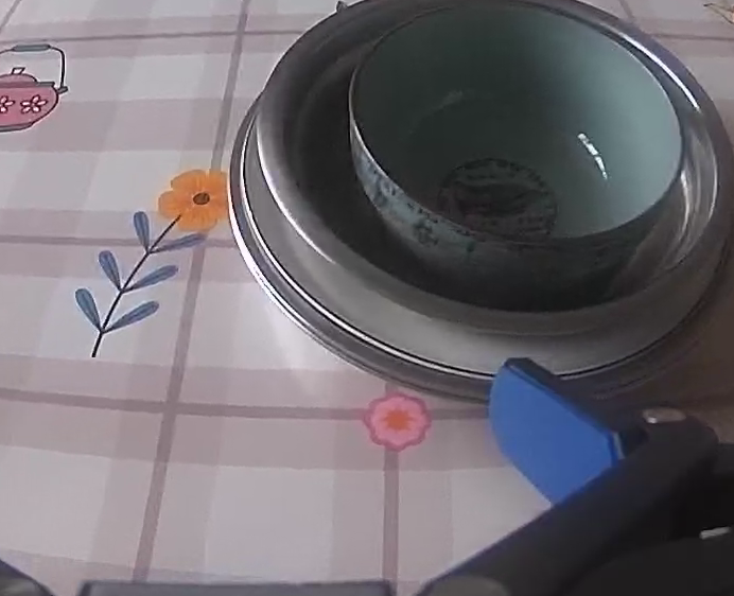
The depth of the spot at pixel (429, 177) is 29.2 cm.
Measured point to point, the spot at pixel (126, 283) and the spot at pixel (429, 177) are 12.1 cm apart.
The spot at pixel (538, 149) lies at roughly 29.8 cm from the camera.
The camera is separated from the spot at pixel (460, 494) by 24.3 cm.
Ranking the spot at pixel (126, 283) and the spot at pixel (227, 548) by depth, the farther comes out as the spot at pixel (126, 283).
